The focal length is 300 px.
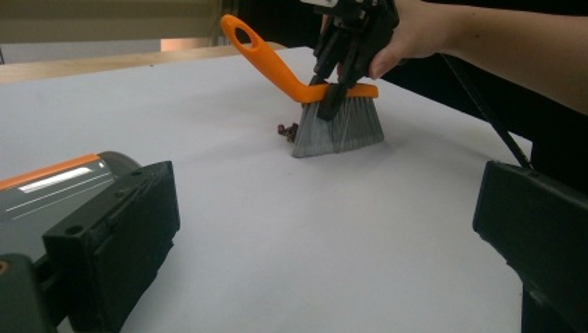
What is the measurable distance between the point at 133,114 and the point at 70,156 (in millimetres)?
88

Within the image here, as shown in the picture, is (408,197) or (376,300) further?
(408,197)

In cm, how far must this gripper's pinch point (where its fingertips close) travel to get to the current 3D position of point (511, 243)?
6.0

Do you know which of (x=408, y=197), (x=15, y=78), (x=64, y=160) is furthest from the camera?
(x=15, y=78)

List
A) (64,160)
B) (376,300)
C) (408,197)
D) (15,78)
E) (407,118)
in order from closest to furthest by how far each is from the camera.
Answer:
(376,300)
(64,160)
(408,197)
(15,78)
(407,118)

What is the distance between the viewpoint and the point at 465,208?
1.025 ft

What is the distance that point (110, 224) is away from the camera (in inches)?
2.38

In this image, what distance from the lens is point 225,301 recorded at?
17.8 centimetres

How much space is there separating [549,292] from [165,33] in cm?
186.1

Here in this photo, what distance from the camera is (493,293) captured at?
22.8cm

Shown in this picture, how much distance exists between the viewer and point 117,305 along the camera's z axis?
6.2cm

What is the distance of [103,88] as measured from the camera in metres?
0.355

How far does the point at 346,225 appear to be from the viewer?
254 millimetres

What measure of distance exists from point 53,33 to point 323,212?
1548 millimetres

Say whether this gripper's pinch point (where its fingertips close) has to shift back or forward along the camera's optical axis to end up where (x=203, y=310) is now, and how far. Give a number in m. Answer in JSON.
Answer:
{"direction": "forward", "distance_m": 0.060}

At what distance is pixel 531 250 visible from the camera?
0.071 m

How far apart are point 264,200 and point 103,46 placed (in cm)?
156.5

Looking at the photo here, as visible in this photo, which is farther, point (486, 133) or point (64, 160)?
point (486, 133)

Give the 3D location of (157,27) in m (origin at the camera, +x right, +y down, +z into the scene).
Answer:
(-0.708, -0.724, 1.551)

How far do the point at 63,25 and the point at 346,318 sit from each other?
1.624m

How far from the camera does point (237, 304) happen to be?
179 mm

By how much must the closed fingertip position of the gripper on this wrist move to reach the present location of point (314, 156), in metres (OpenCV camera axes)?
(0.012, -0.014, 0.220)

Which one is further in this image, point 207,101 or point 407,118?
point 407,118

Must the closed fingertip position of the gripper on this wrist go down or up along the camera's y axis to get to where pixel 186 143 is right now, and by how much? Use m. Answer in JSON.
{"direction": "up", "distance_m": 0.025}

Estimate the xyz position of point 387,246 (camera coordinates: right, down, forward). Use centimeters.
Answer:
(7.6, 6.5, 24.5)

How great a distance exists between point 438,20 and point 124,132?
0.347m

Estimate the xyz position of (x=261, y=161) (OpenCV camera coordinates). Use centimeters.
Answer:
(-3.3, -0.5, 30.1)
